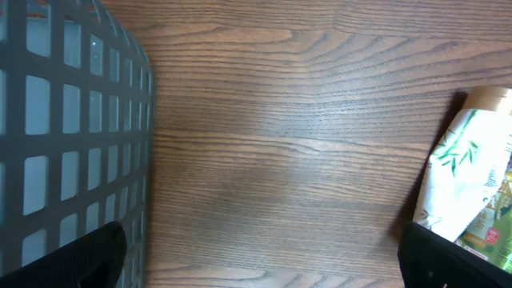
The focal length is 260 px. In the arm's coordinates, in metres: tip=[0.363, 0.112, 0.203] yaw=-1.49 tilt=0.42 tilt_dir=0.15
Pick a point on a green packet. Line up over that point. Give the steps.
Green packet: pixel (486, 237)
Where the gripper would land: (261, 167)
Gap right in the picture ≈ 0.233 m
Gap up in the picture ≈ -0.064 m
Picture right, in the arm's axes = (cos(yaw), sin(yaw)) = (cos(-1.49), sin(-1.49)) = (0.081, -0.997)
Picture up, in the arm's axes = (-sin(yaw), cos(yaw)) = (0.997, 0.081)
Move = gap right × picture right + gap up × picture up = 0.233 × (0.081, -0.997) + (-0.064) × (0.997, 0.081) = (-0.045, -0.237) m
New position = tip + move = (0.363, 0.112) + (-0.045, -0.237) = (0.318, -0.125) m
Distance to move = √((-0.045)² + (-0.237)²) = 0.241 m
Lined up before the move (within 0.02 m)? 0.241 ≥ 0.02, so no
